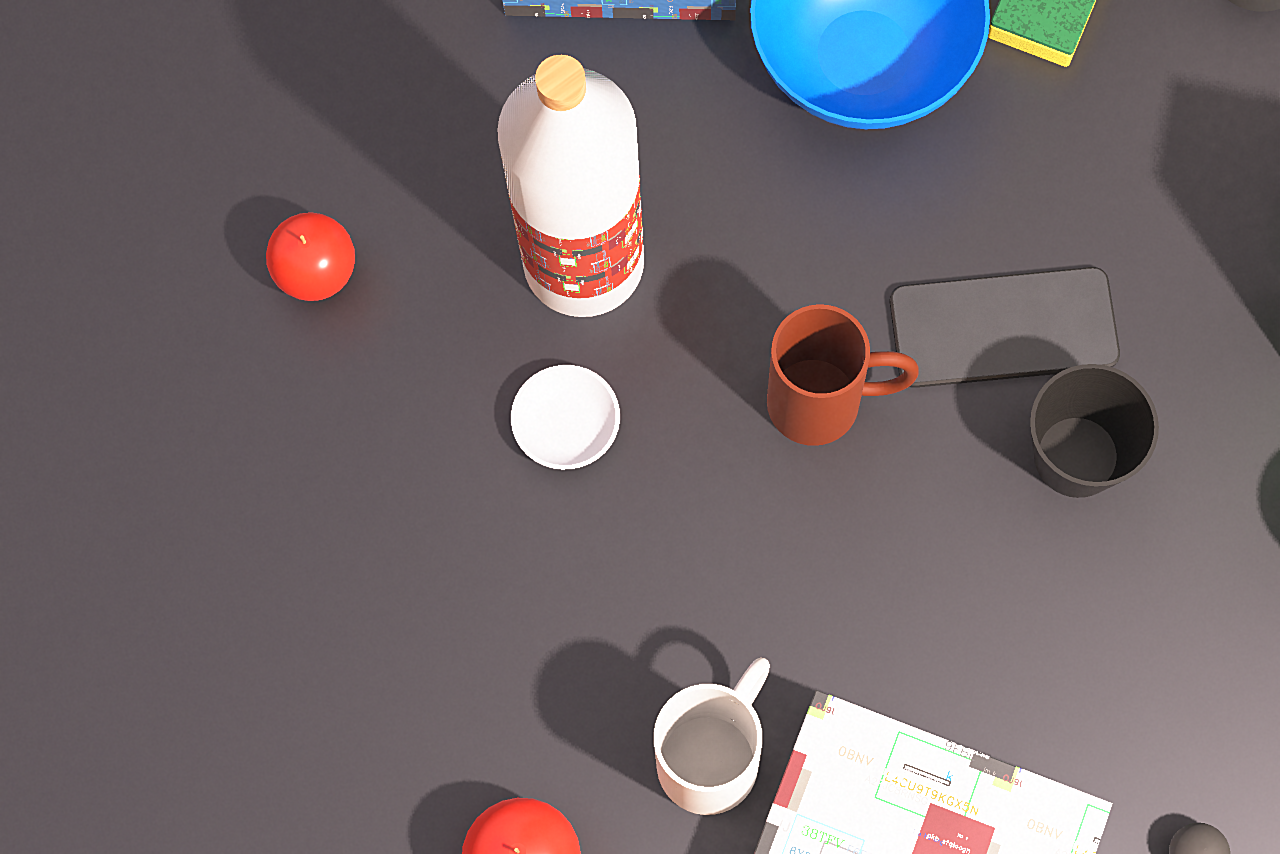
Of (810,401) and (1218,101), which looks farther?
(1218,101)

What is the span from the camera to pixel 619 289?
169.9cm

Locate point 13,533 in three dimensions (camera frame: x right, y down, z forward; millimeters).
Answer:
(-442, 75, 1691)

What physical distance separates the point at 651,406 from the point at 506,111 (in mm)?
284

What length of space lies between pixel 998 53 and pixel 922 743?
53.2cm

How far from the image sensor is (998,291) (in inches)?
67.62

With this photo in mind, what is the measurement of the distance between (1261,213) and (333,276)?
670mm

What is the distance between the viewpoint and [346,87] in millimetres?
1784

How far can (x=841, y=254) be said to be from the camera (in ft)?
5.699

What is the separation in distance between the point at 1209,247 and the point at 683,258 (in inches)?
14.95

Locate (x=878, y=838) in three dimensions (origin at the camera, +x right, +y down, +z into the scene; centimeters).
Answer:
(15.5, 26.7, 155.9)

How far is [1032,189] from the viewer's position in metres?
1.748

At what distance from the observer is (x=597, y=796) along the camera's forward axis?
1.629m

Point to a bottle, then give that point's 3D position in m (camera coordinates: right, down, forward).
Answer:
(574, 187), at (-0.041, -0.150, 1.501)

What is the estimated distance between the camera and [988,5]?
1.715 m

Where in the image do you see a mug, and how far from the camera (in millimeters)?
(710,743), 1634 millimeters

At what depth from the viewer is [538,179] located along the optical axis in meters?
1.501

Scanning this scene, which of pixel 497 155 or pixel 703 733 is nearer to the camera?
pixel 703 733

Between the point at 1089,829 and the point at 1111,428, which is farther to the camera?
the point at 1111,428
